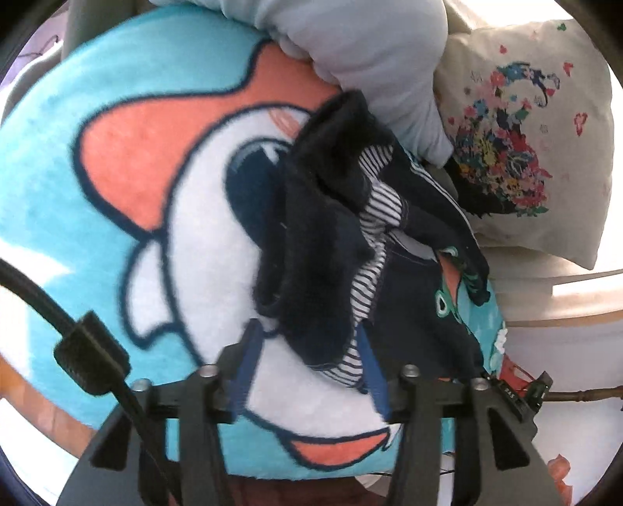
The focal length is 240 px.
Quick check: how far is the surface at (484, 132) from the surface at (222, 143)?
10.2 inches
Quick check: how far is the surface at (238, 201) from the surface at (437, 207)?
9.4 inches
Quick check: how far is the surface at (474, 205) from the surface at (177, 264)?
13.9 inches
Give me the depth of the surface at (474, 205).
10.7 inches
